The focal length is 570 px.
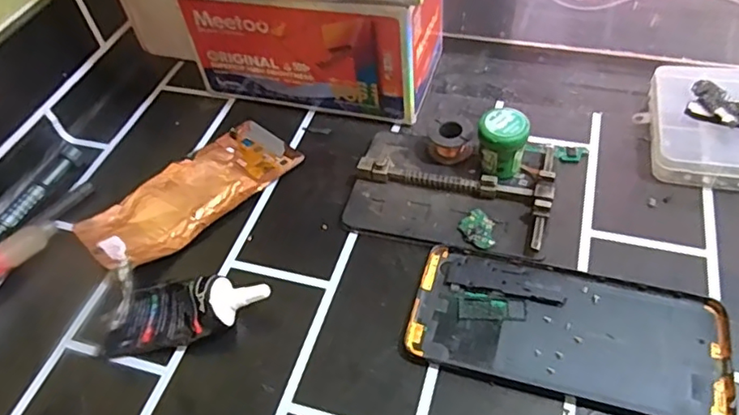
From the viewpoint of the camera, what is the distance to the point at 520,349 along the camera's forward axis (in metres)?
0.305

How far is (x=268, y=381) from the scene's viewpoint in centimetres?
30.9

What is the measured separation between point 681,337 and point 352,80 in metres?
0.266

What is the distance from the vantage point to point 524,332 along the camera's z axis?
31.1 centimetres

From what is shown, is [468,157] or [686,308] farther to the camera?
[468,157]

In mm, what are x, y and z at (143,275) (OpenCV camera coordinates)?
(-143, 43, 358)

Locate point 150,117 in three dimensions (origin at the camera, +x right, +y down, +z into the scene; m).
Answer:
(-0.180, -0.074, 0.466)

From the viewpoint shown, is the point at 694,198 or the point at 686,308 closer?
the point at 686,308

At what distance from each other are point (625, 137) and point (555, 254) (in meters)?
0.119

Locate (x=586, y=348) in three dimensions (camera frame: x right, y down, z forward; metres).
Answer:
(0.116, 0.075, 0.302)

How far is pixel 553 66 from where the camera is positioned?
0.460 m

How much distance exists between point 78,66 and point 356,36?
8.94 inches

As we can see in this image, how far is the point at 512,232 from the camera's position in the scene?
0.348 m

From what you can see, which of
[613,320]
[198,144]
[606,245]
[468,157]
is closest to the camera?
[613,320]

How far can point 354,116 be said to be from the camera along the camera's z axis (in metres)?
0.436

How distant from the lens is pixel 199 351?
0.324 metres

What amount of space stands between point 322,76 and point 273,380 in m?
0.221

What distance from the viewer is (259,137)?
43.1cm

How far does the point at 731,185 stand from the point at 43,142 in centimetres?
48.2

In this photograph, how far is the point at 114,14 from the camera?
1.540 ft

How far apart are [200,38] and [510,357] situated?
0.318 meters

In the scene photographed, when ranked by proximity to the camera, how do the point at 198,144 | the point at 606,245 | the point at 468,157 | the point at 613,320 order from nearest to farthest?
the point at 613,320
the point at 606,245
the point at 468,157
the point at 198,144

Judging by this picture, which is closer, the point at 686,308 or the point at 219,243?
the point at 686,308
